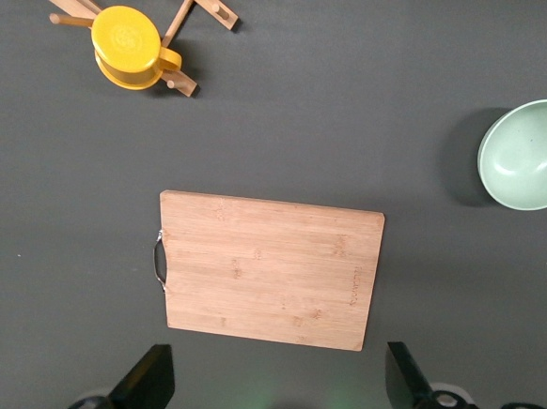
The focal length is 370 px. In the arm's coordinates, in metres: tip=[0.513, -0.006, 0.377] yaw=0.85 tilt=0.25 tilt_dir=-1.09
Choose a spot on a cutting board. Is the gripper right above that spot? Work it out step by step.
Cutting board: pixel (267, 273)
Going straight down, the gripper lands at: (320, 188)
Error right in the picture ≈ -0.083 m
Error up in the picture ≈ -0.133 m
Picture right, in the arm's axes = (cos(yaw), sin(yaw)) = (cos(0.85), sin(0.85)) = (0.660, 0.751)
Picture up, in the arm's axes = (-sin(yaw), cos(yaw)) = (-0.751, 0.660)
Move = error right × picture right + error up × picture up = -0.083 × (0.660, 0.751) + (-0.133) × (-0.751, 0.660) = (0.045, -0.150) m
Goal = tip + move = (0.513, -0.006) + (0.045, -0.150) = (0.558, -0.156) m
Distance to move = √(0.045² + (-0.150)²) = 0.157 m
Lined up (within 0.02 m)? 0.157 ≥ 0.02, so no
